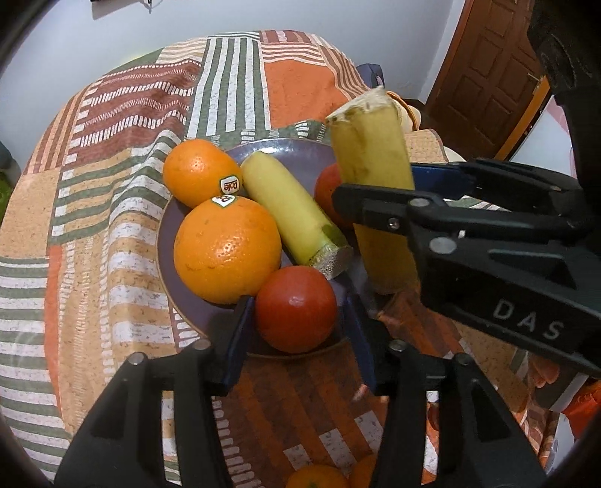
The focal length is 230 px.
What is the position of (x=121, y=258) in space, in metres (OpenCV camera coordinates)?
(-0.122, 0.011, 0.122)

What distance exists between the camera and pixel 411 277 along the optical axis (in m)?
0.12

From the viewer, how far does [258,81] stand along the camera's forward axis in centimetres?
27.3

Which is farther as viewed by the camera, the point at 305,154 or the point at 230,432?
the point at 305,154

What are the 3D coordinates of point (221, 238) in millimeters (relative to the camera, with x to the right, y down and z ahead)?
(-41, -2, 115)

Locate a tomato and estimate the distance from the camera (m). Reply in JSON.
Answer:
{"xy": [297, 310], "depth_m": 0.104}

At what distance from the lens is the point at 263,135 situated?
0.24 metres

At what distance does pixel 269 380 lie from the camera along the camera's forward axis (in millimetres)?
121

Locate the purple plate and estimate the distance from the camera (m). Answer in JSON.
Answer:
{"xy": [165, 233], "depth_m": 0.157}

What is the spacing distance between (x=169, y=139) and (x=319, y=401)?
262 millimetres

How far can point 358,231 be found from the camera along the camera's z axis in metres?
0.12

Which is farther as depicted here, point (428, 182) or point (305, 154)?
point (305, 154)

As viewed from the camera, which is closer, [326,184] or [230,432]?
[230,432]

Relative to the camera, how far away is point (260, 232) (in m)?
0.12

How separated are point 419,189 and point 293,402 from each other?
14.4 centimetres

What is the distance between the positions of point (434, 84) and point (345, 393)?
223.7cm

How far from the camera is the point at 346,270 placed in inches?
6.26

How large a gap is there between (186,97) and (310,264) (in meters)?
0.30

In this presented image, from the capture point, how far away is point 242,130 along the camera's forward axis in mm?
238
